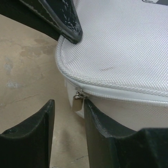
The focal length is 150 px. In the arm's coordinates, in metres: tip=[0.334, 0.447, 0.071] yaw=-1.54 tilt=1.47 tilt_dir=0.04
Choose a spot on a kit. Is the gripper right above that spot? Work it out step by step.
Kit: pixel (147, 52)
Going straight down, the gripper lands at: (71, 122)
Offset right in the picture ≈ 0.068 m
Offset up in the picture ≈ 0.025 m
Picture right, in the arm's axes = (cos(yaw), sin(yaw)) = (cos(-1.54), sin(-1.54)) = (0.031, -1.000)
Picture up, in the arm's axes = (-sin(yaw), cos(yaw)) = (1.000, 0.031)
Move = offset right × picture right + offset up × picture up = 0.068 × (0.031, -1.000) + 0.025 × (1.000, 0.031) = (0.027, -0.067) m
Target = tip + move = (0.334, 0.447) + (0.027, -0.067) = (0.361, 0.380) m
Distance to move = √(0.027² + (-0.067)²) = 0.072 m
Lined up (within 0.02 m)? 0.072 ≥ 0.02, so no
